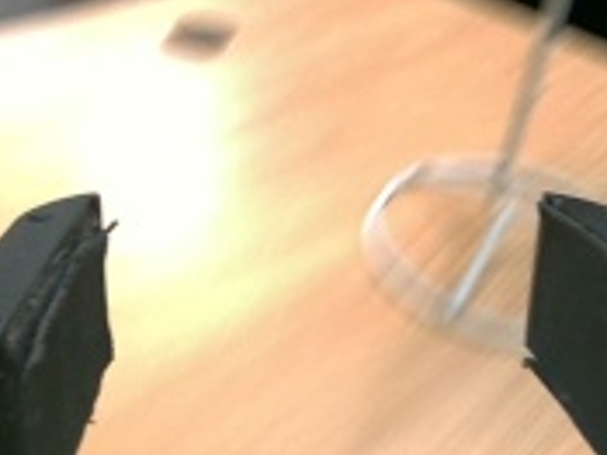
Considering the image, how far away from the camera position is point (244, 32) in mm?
555

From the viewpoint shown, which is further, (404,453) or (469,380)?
(469,380)

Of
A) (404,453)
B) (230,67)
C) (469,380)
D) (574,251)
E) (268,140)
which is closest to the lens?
(574,251)

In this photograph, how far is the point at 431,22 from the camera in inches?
23.72

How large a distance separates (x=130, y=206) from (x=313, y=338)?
123mm

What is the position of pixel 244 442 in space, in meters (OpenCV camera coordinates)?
(-0.023, 0.081, 0.286)

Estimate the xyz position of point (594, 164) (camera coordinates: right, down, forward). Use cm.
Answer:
(17.3, -3.8, 46.5)

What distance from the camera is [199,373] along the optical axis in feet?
1.009

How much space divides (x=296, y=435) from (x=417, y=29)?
389mm

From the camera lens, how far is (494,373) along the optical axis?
0.328 m

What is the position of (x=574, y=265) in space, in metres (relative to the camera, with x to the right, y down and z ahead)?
(0.032, 0.005, 0.094)

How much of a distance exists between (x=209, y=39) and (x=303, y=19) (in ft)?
0.277

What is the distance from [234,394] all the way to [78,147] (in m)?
0.189

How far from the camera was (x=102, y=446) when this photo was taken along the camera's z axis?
27.6 cm

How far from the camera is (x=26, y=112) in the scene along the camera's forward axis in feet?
1.445

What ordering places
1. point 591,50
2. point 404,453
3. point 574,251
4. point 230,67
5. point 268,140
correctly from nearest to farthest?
point 574,251 < point 404,453 < point 268,140 < point 230,67 < point 591,50

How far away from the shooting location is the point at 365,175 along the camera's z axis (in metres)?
0.429

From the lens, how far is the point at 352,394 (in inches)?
12.19

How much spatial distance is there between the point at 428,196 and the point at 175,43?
22.5cm

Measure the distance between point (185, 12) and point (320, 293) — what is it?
313 mm

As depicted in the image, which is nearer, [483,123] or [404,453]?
[404,453]

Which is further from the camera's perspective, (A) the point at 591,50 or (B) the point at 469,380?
(A) the point at 591,50

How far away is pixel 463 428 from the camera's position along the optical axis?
0.998 feet
